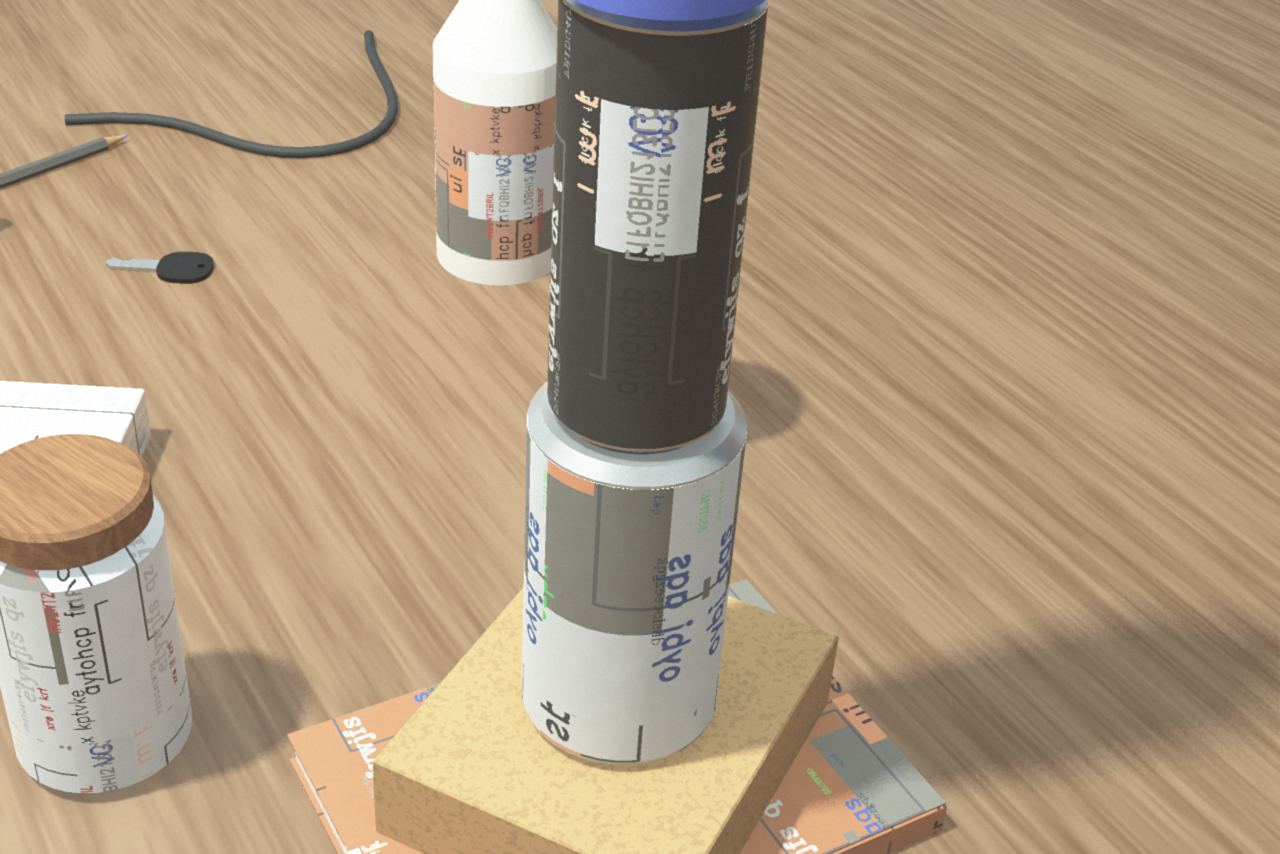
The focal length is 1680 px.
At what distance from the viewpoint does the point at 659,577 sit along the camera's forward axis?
0.499m

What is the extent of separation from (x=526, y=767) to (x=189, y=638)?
0.179m

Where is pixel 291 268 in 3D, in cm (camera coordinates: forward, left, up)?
(88.4, 18.3, 8.3)

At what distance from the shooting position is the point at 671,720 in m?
0.538

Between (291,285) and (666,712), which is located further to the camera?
(291,285)

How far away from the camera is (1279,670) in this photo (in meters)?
0.675

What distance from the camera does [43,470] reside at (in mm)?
546

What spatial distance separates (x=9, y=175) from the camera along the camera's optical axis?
934 millimetres

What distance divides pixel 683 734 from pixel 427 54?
682 mm

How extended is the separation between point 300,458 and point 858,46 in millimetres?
581

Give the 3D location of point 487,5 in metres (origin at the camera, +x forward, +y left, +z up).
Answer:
(0.809, 0.073, 0.203)

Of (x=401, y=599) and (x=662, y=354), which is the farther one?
(x=401, y=599)

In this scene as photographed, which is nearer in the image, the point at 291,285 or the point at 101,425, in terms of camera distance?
the point at 101,425

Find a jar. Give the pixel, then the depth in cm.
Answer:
(88, 616), 53.8 cm

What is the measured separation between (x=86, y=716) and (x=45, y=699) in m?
0.014

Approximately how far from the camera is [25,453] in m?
0.552

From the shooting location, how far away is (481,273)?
878mm

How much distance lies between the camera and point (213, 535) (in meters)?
0.706
